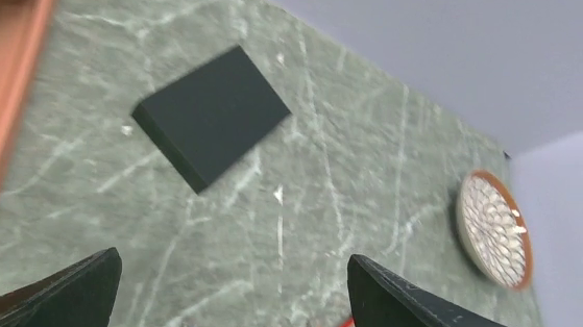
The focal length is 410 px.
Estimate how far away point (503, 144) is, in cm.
85.0
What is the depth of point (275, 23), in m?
0.550
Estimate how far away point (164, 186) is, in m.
0.380
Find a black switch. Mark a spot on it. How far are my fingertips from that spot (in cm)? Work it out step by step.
Where the fingertips would meet: at (231, 260), depth: about 14.9 cm
Black switch: at (203, 120), depth: about 39.8 cm
Forward = object depth - fingertip depth = 39.8 - 14.9 = 24.9 cm
Right of the fingertips: about -3.7 cm
Down from the fingertips: about -10.7 cm
Straight-line distance = sqrt(forward^2 + right^2 + down^2) = sqrt(24.9^2 + (-3.7)^2 + (-10.7)^2) = 27.4 cm
